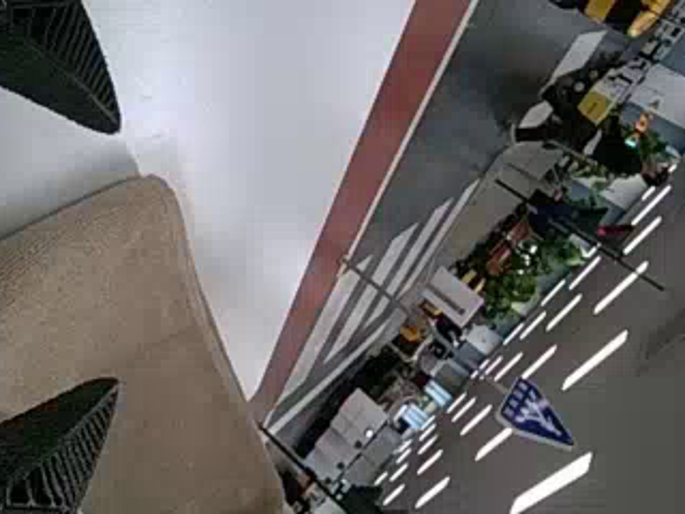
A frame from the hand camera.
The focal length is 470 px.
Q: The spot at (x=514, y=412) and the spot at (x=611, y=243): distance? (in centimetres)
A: 394.0 centimetres
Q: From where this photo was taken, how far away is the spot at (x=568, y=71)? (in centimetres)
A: 676.8 centimetres
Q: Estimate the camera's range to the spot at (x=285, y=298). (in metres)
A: 0.689 metres
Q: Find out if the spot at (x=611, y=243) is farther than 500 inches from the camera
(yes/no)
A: no
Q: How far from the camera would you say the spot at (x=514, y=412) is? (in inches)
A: 124.9 inches
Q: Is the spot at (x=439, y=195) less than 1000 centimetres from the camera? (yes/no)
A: yes
